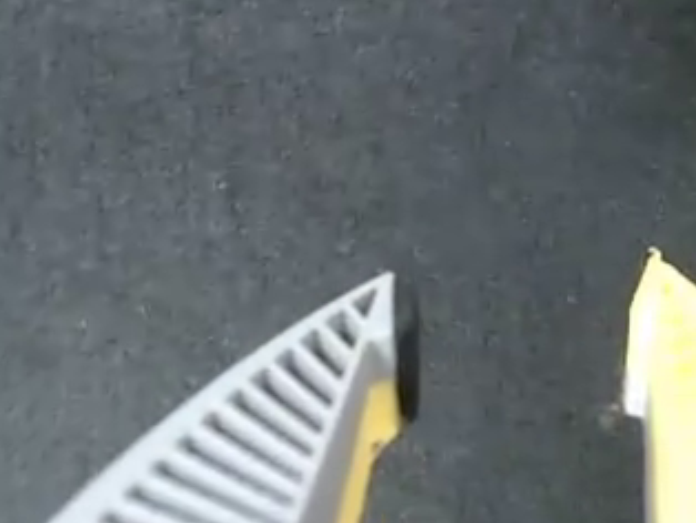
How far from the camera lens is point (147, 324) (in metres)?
0.23

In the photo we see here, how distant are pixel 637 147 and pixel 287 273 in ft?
0.26

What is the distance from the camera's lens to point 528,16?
0.676 feet

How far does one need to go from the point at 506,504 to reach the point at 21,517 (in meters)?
0.11

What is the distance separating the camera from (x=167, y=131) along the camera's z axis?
221mm

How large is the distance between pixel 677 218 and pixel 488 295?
4.4 cm

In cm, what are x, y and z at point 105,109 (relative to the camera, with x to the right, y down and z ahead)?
(-5.2, -3.3, 22.2)

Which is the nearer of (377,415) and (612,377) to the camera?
(377,415)

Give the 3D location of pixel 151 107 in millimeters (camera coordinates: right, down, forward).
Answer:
(-42, -33, 221)

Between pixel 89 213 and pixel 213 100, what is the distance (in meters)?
0.04

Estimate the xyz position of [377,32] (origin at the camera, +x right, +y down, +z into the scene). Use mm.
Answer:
(6, -49, 211)

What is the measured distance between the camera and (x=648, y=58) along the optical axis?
0.670 ft

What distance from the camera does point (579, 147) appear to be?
21.0 centimetres

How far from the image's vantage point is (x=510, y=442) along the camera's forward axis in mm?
224

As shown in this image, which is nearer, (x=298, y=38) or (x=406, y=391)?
(x=406, y=391)

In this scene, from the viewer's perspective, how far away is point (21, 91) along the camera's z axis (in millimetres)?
224

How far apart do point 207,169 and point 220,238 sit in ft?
0.05

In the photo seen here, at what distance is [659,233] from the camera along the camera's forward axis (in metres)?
0.21

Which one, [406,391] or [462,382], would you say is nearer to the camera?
[406,391]

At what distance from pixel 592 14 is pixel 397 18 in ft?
0.14

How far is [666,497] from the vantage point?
9.1 cm
